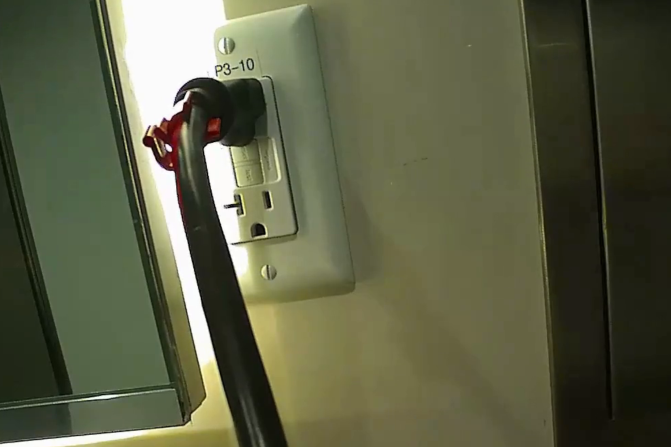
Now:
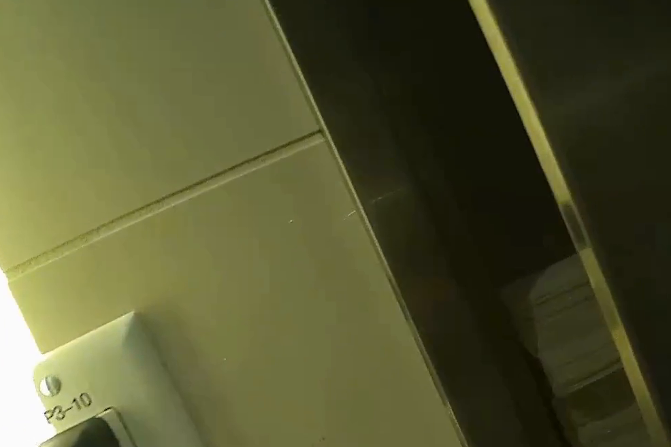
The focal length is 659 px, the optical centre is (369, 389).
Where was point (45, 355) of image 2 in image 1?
[228, 21]
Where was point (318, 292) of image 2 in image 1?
[461, 33]
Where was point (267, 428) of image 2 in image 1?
[383, 136]
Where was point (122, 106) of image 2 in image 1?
out of view
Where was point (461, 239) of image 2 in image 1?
[597, 24]
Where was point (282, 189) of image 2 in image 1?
out of view
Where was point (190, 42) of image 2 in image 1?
out of view
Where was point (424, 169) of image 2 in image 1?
out of view
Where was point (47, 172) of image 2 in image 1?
out of view
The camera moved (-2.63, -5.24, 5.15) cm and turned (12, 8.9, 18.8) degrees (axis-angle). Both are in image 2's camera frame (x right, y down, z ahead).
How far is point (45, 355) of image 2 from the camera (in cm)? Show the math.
In image 1: (228, 21)
Lens distortion: too large to triangulate
Estimated depth ~ 22.0 cm
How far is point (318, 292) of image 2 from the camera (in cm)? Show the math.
In image 1: (461, 33)
Lens distortion: too large to triangulate
Estimated depth ~ 23.5 cm
